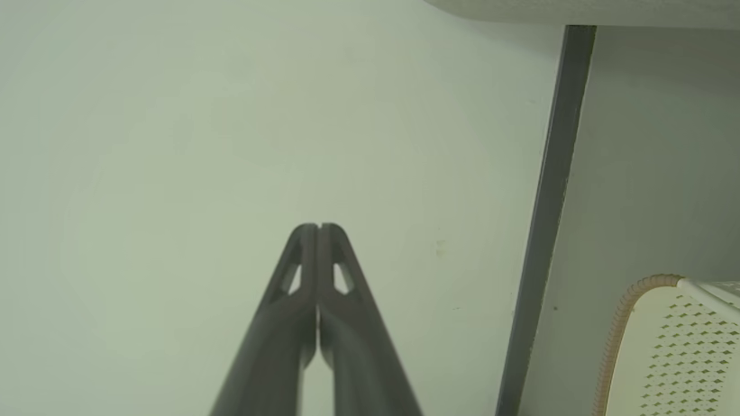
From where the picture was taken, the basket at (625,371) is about 45.7 centimetres away.
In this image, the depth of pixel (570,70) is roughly 64.0 centimetres.
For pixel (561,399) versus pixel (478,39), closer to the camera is pixel (478,39).
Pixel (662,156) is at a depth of 53.6 centimetres.
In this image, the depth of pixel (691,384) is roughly 47.1 centimetres.
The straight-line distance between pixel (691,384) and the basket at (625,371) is 8.1 centimetres.
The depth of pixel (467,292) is 77.0 centimetres.
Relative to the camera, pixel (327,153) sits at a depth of 62.0 centimetres.
